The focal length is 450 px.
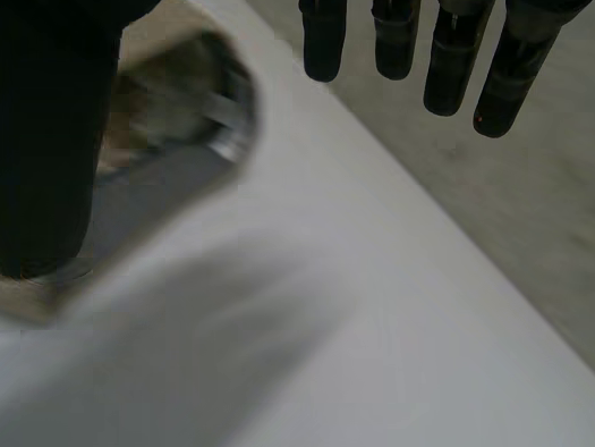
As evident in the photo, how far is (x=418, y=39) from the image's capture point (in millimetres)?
641

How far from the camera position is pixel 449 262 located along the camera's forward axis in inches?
20.87

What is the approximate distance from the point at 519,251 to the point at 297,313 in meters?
0.462

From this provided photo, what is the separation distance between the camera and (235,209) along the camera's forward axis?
1.074 ft

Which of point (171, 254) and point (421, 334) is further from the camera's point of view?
point (421, 334)

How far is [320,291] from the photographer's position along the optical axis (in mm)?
321

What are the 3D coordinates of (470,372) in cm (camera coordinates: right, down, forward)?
(14.9, 12.8, 37.6)

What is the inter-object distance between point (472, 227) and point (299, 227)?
0.383 m

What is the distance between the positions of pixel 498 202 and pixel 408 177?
0.131m

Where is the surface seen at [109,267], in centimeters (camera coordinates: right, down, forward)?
(-9.3, 2.2, 22.2)

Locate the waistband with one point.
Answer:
(192, 108)

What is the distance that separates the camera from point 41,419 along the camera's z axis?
159mm

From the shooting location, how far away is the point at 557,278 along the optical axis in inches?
23.84

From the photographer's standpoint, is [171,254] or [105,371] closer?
[105,371]

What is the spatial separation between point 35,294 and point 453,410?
286 millimetres

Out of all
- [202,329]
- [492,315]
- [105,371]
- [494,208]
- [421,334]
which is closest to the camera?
[105,371]

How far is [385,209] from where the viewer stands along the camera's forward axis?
20.34 inches

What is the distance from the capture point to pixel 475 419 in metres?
0.334
